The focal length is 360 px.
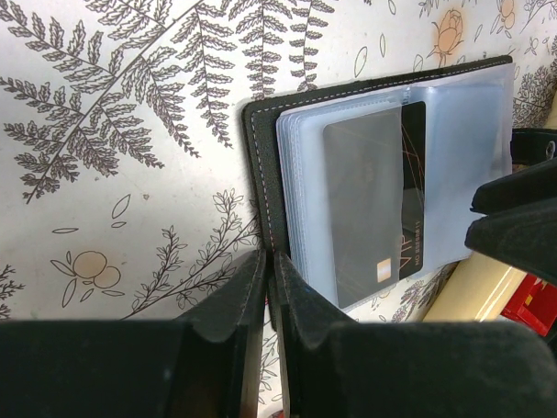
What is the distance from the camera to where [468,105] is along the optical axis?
0.566 ft

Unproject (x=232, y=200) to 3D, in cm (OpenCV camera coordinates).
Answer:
(-1.7, -0.3, 13.7)

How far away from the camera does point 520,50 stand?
0.661 feet

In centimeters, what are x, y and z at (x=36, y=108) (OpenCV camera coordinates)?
(-6.8, -2.8, 9.9)

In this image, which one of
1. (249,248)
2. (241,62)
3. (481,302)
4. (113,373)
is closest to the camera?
(113,373)

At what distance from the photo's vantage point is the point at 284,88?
0.135 meters

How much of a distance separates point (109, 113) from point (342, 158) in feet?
0.279

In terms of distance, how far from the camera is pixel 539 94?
22.3cm

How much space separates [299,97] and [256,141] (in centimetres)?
2.4

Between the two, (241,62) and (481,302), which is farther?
(481,302)

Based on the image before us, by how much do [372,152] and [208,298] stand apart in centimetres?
9.4

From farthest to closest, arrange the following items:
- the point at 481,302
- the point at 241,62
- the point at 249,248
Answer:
the point at 481,302 > the point at 249,248 > the point at 241,62

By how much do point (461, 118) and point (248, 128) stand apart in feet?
0.356

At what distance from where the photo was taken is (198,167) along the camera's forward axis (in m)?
0.127

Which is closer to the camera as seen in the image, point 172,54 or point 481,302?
point 172,54

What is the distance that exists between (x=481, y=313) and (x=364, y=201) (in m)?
0.112

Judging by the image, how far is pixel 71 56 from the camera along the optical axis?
0.099 metres

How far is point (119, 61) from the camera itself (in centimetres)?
10.6

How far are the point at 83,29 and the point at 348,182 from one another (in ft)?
0.341

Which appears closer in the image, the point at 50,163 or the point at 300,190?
the point at 50,163

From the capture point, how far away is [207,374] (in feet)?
0.162

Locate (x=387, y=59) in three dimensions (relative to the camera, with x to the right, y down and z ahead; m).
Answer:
(0.047, -0.064, 0.156)

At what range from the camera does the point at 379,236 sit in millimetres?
167
